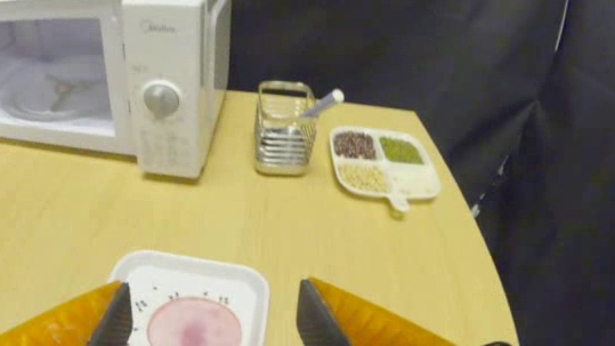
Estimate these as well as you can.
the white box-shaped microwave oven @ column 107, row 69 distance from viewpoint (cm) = 36
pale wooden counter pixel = column 16, row 240
